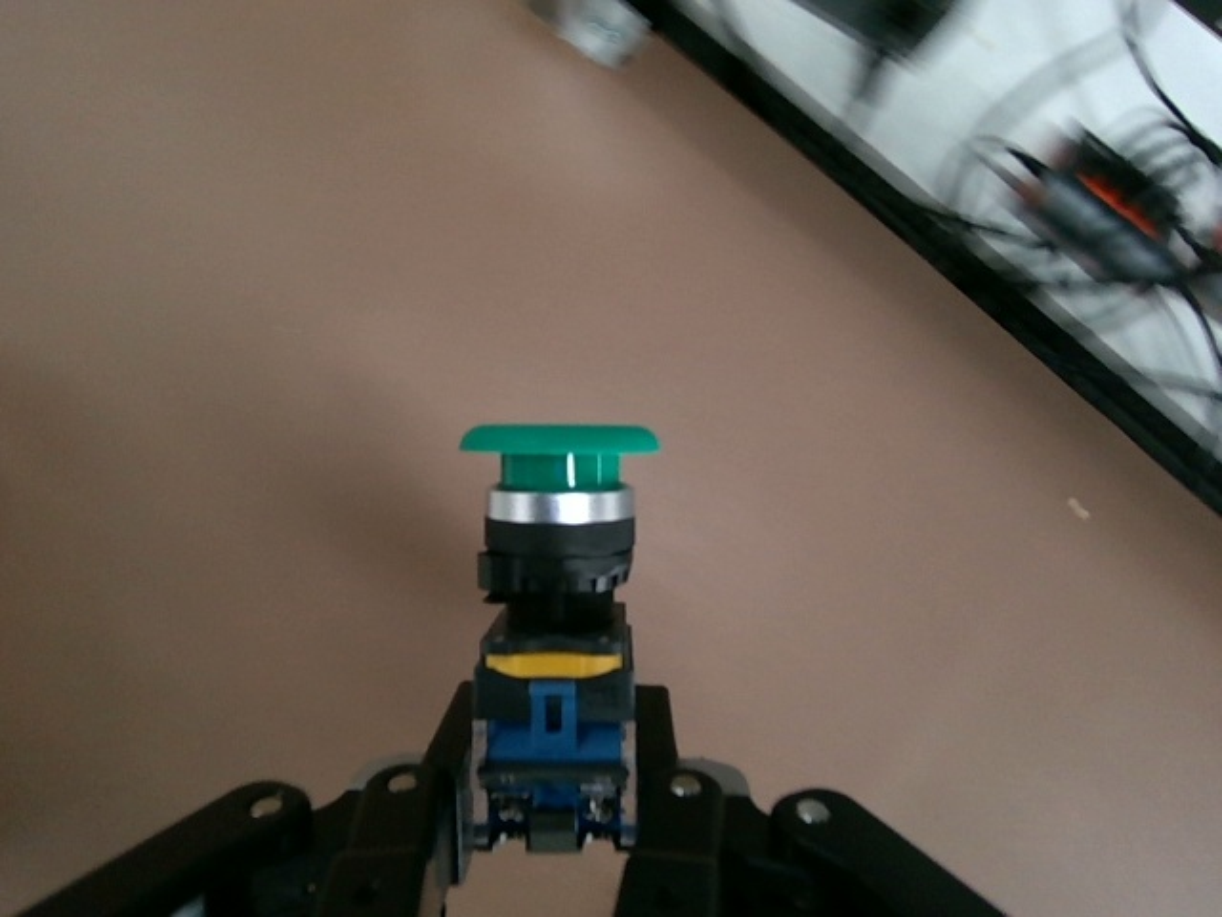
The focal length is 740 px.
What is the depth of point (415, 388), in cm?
41.6
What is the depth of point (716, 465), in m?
0.43
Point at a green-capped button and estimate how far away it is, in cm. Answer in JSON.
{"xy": [545, 457], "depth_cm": 13.0}
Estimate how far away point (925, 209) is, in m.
0.44
